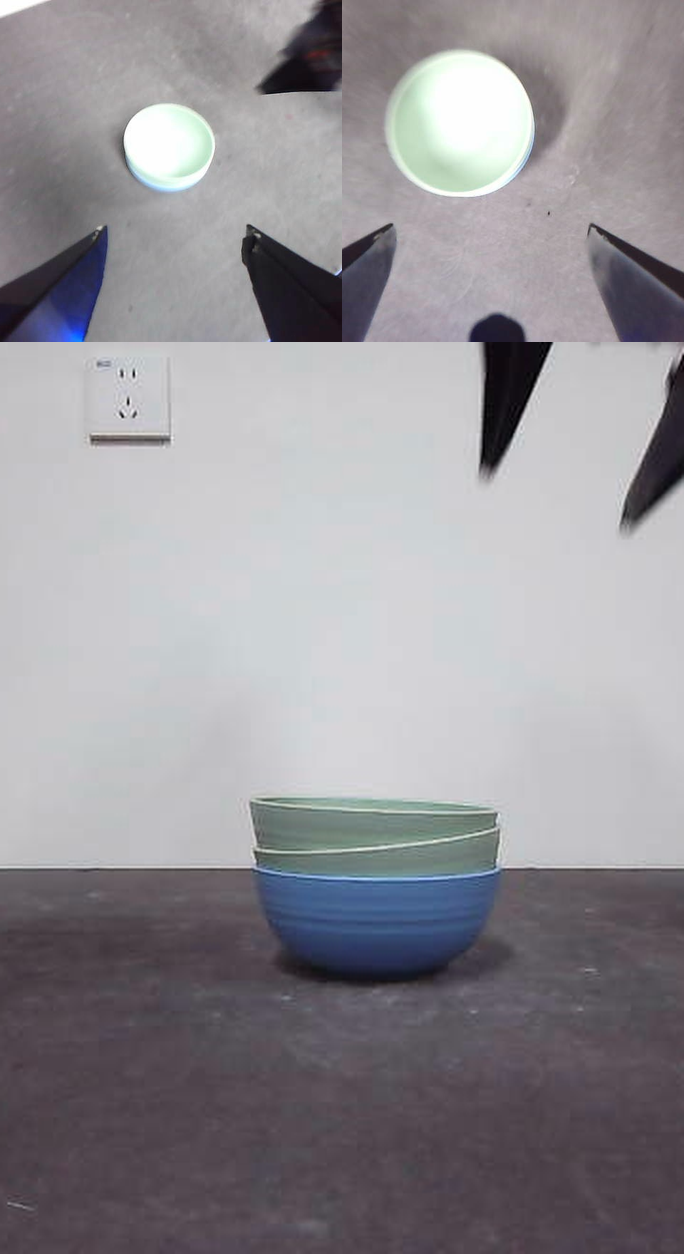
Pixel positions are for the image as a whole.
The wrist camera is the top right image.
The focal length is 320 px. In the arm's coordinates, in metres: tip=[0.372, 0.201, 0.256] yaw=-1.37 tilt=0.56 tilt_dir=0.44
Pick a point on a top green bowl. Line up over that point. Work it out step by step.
Top green bowl: pixel (460, 121)
Spot straight below the gripper: (520, 229)
Offset right in the picture ≈ -0.063 m
Offset up in the picture ≈ 0.117 m
Picture right, in the arm's axes = (cos(yaw), sin(yaw)) = (cos(-1.37), sin(-1.37)) = (0.199, -0.980)
Picture up, in the arm's axes = (-sin(yaw), cos(yaw)) = (0.980, 0.199)
Move = offset right × picture right + offset up × picture up = -0.063 × (0.199, -0.980) + 0.117 × (0.980, 0.199) = (0.102, 0.085) m
New position = tip + move = (0.372, 0.201) + (0.102, 0.085) = (0.474, 0.286) m
Length of the move = √(0.102² + 0.085²) = 0.133 m
Lined up before moving (within 0.02 m)? 0.133 ≥ 0.02, so no
